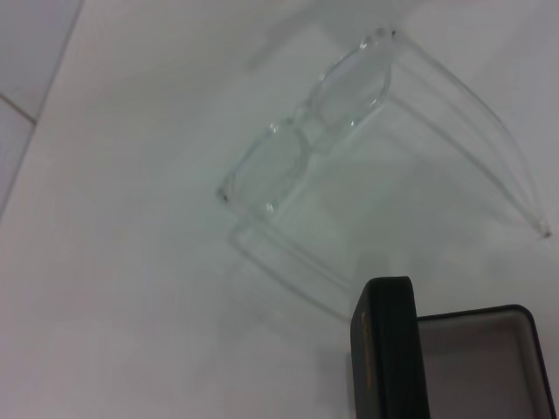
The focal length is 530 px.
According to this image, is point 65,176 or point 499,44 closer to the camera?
point 499,44

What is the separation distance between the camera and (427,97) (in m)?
0.34

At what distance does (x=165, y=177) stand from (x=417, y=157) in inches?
7.36

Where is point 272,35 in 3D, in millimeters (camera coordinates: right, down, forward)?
(-1, -141, 427)

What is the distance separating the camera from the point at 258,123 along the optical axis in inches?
15.42

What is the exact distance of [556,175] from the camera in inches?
11.36

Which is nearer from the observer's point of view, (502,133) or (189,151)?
(502,133)

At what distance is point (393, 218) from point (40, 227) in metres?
0.28

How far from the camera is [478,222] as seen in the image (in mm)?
294

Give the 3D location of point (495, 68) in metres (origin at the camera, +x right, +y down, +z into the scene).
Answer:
(0.138, -0.089, 0.334)

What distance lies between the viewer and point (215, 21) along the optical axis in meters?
0.46

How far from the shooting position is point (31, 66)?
19.16 inches

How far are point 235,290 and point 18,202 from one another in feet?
0.76

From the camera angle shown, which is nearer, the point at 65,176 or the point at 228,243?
the point at 228,243

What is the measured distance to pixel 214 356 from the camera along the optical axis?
0.32 meters

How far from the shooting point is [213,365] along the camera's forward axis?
31.8cm

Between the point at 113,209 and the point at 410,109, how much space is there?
0.23 m
